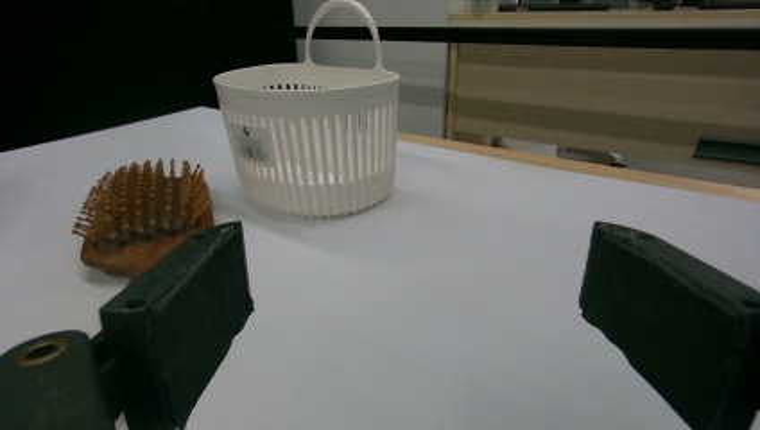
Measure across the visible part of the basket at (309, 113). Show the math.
Physical size ≈ 13.6 cm
Opposite edges: (227, 136), (396, 92)
Size in the image = √((396 − 227)² + (136 − 92)²) = 175 px
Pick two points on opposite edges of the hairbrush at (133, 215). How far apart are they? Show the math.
Physical size ≈ 11.3 cm
Opposite edges: (82, 251), (201, 169)
Size in the image = √((201 − 82)² + (251 − 169)²) = 145 px
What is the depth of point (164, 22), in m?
1.04
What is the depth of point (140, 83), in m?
1.00
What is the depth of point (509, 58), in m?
1.33
